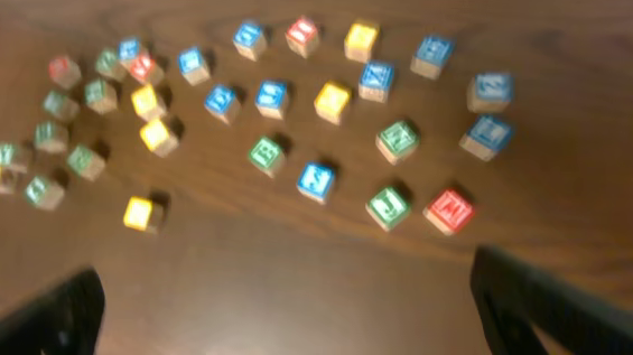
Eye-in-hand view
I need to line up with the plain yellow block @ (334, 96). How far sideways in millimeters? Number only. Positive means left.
-66
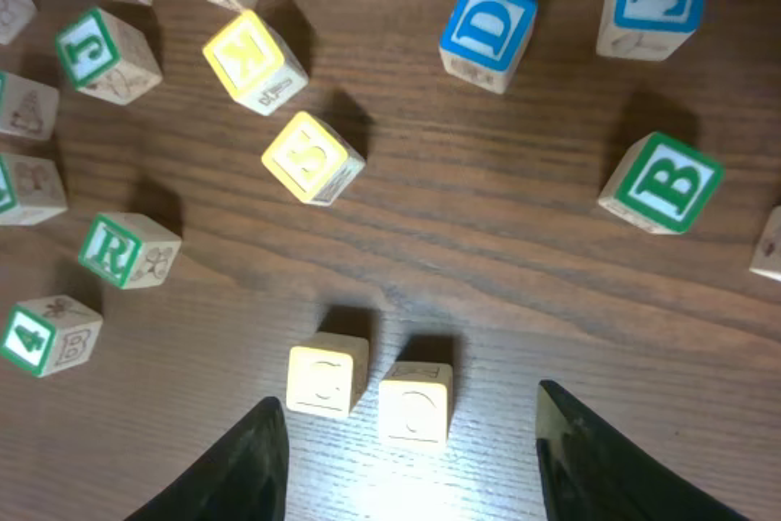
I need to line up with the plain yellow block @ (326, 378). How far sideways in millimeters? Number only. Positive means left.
+32
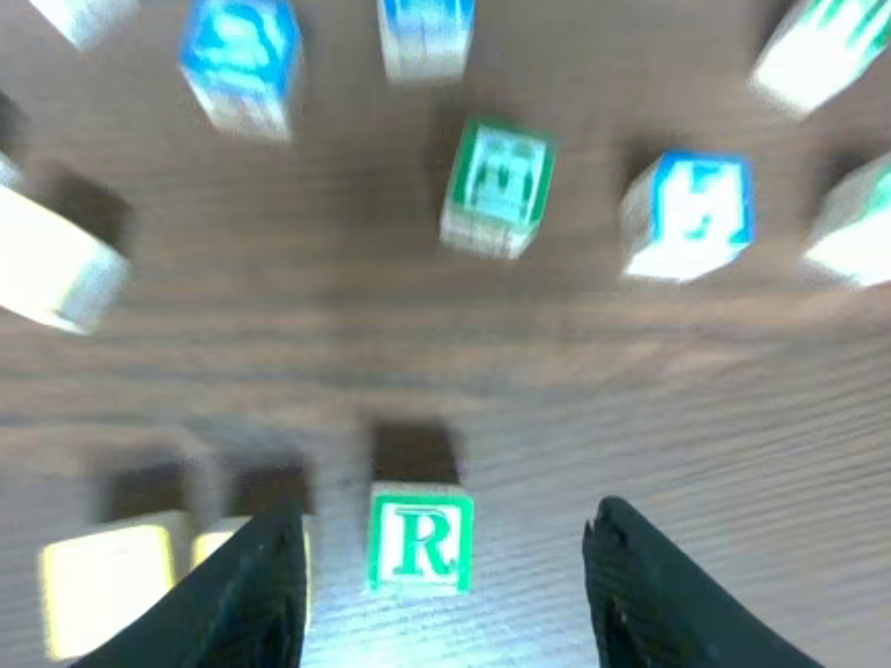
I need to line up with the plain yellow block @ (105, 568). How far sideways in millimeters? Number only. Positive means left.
+91
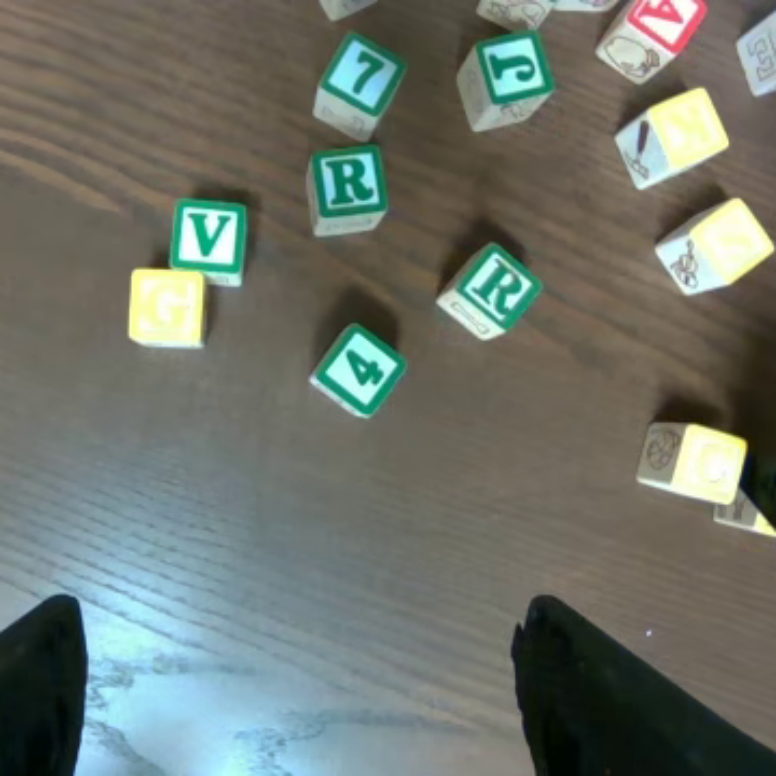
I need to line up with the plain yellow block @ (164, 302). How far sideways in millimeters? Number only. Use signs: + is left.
+55
